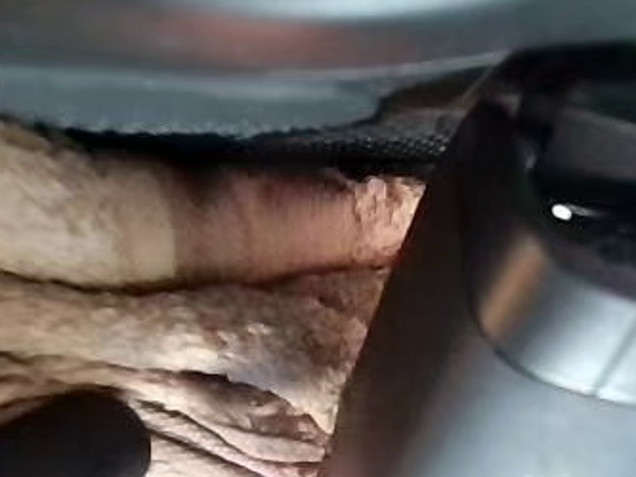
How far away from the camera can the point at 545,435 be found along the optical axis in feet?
0.222

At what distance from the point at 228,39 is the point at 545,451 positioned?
6.0 centimetres

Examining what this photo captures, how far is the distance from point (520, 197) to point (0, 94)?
6.3 centimetres

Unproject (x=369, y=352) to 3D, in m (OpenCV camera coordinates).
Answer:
(0.008, 0.017, 0.082)

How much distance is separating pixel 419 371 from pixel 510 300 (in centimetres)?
1.6

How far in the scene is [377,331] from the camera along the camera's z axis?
0.267 feet

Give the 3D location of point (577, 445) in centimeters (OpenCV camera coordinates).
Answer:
(3.1, 2.5, 6.8)

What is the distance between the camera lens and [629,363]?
6.1 centimetres

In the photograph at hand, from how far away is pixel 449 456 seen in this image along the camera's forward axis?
0.071 meters

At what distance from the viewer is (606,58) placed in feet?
0.214

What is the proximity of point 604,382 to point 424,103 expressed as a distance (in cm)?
4.2

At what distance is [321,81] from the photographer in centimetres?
7.2

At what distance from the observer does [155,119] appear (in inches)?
3.03

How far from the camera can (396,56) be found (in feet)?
0.231

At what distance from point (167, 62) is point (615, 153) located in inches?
1.97

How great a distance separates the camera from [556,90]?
2.62 inches

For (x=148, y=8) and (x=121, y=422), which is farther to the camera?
(x=121, y=422)

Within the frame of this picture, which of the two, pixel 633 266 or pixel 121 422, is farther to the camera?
pixel 121 422

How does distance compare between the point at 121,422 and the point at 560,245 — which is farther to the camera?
the point at 121,422

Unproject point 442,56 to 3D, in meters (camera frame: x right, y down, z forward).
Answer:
(0.014, -0.021, 0.070)

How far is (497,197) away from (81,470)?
0.075 meters
